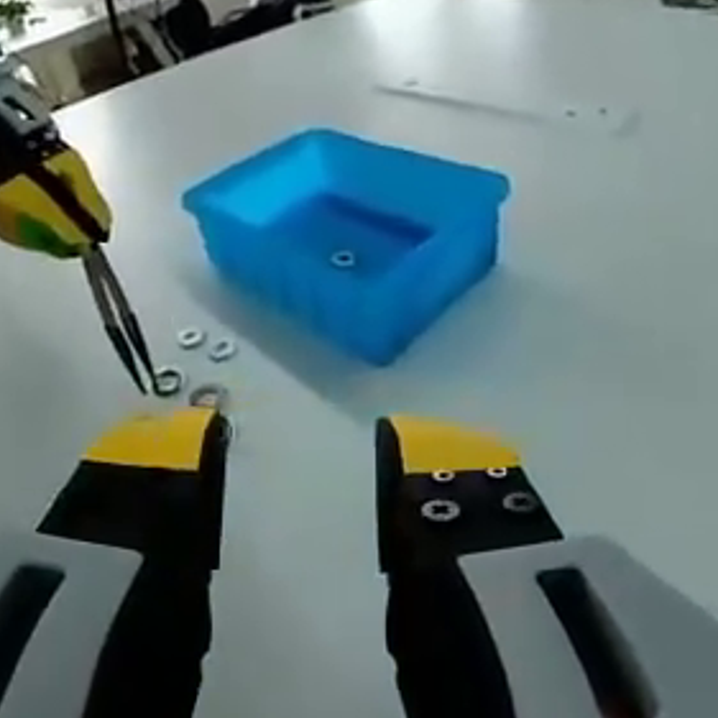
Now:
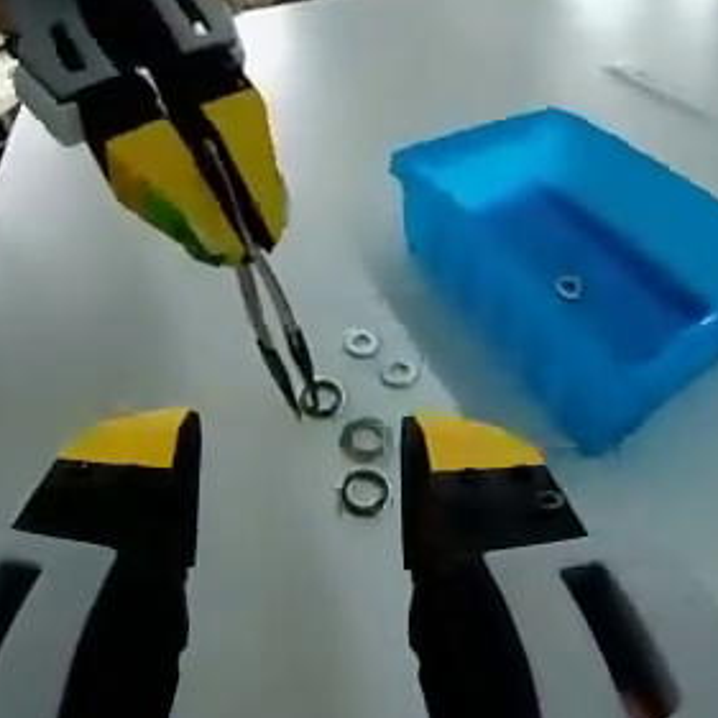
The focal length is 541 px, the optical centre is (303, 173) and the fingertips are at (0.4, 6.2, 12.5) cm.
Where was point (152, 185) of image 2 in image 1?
[23, 212]
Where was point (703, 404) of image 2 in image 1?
[474, 311]
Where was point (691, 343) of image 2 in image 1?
[423, 262]
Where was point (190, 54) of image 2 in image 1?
[26, 135]
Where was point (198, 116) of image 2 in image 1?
[42, 169]
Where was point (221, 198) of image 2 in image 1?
[68, 212]
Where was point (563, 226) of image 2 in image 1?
[336, 217]
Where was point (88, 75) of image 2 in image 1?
out of view
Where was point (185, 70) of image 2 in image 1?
[25, 144]
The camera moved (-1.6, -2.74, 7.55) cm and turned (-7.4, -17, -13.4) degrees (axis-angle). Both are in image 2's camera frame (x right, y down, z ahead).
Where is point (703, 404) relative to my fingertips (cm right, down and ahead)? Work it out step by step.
Same point in image 1: (474, 311)
Lens distortion: too large to triangulate
Depth ≈ 16.2 cm
Right of the camera ≈ 16.5 cm
Down from the camera ≈ 9.6 cm
From the fingertips = (right, down, depth) - fingertips = (16.5, 9.6, 16.2) - (0.4, 6.2, 12.5) = (16.1, 3.4, 3.7) cm
Between the fingers? no
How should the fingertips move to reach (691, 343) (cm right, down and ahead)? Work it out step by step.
Same point in image 1: (423, 262)
Lens distortion: too large to triangulate
Depth ≈ 13.7 cm
Right of the camera ≈ 12.7 cm
Down from the camera ≈ 5.6 cm
From the fingertips = (right, down, depth) - fingertips = (12.7, 5.6, 13.7) - (0.4, 6.2, 12.5) = (12.3, -0.6, 1.2) cm
Between the fingers? no
